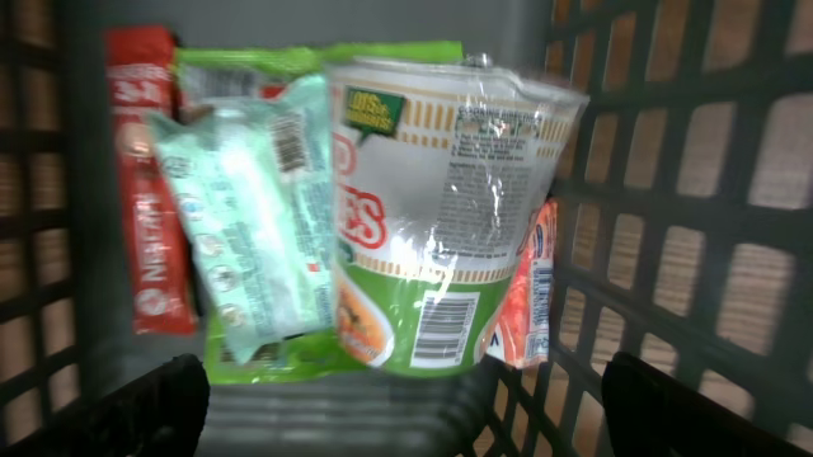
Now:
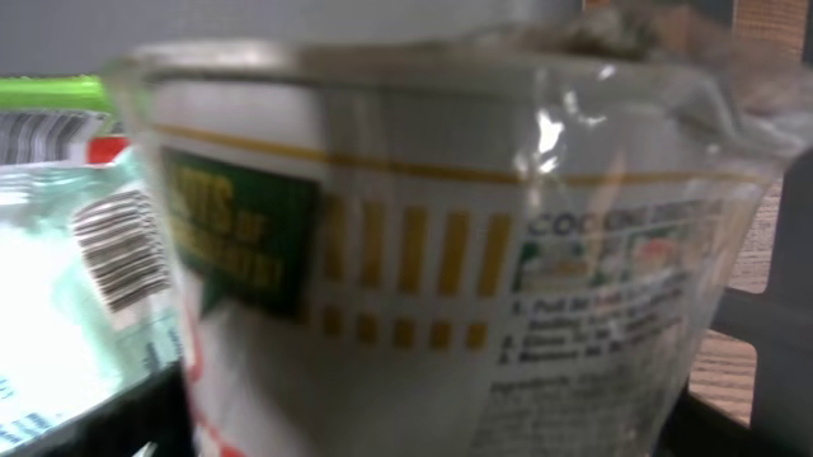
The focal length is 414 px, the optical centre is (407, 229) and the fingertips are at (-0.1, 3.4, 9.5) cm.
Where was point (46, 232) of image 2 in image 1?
[256, 129]
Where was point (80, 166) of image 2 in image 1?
[261, 100]
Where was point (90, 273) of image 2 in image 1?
[273, 151]
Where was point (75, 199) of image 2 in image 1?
[266, 114]
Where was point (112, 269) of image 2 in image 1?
[282, 151]
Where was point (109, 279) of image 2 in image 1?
[280, 155]
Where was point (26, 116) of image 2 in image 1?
[223, 71]
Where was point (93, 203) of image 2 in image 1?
[275, 116]
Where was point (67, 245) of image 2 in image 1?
[265, 136]
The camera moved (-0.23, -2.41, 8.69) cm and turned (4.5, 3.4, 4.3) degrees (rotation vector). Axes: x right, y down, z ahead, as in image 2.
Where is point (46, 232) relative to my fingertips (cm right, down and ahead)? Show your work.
Same point in image 1: (256, 129)
Lens distortion: small
With the camera's turn undone = (256, 129) rotated by (-4.5, -3.4, -4.3) degrees = (224, 173)
Parallax in x = 224 - 46 = 178 px
Pixels from centre = 224 - 407 = -183 px
Depth = (focal length * move right - pixels from centre * move ahead) / parallax = (414 * (-0.23) - (-183) * 8.69) / 178 = (-95.22 - (-1590.27)) / 178 = 1495.05 / 178 = 8.4 cm
Right of the camera = (x - centre x) * depth / focal length = (46 - 407) * 8.4 / 414 = -7.3 cm
Down from the camera = (y - centre y) * depth / focal length = (232 - 229) * 8.4 / 414 = 0.1 cm
From the fingertips = (right, down, depth) - fingertips = (-7.3, 0.1, 8.4) - (-0.1, 3.4, 9.5) = (-7.2, -3.3, -1.1) cm
Between the fingers? no
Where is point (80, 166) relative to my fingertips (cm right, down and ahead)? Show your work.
Same point in image 1: (261, 100)
Lens distortion: small
With the camera's turn undone = (261, 100) rotated by (-4.5, -3.4, -4.3) degrees = (228, 144)
Parallax in x = 228 - 80 = 148 px
Pixels from centre = 228 - 407 = -179 px
Depth = (focal length * move right - pixels from centre * move ahead) / parallax = (414 * (-0.23) - (-179) * 8.69) / 148 = (-95.22 - (-1555.51)) / 148 = 1460.29 / 148 = 9.9 cm
Right of the camera = (x - centre x) * depth / focal length = (80 - 407) * 9.9 / 414 = -7.8 cm
Down from the camera = (y - centre y) * depth / focal length = (166 - 229) * 9.9 / 414 = -1.5 cm
From the fingertips = (right, down, depth) - fingertips = (-7.8, -1.5, 9.9) - (-0.1, 3.4, 9.5) = (-7.7, -4.9, 0.4) cm
Between the fingers? no
